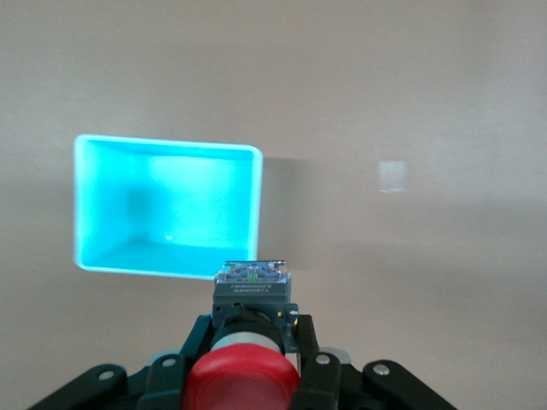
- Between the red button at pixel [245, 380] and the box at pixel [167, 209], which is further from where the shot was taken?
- the box
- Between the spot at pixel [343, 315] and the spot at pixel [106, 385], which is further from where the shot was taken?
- the spot at pixel [343, 315]
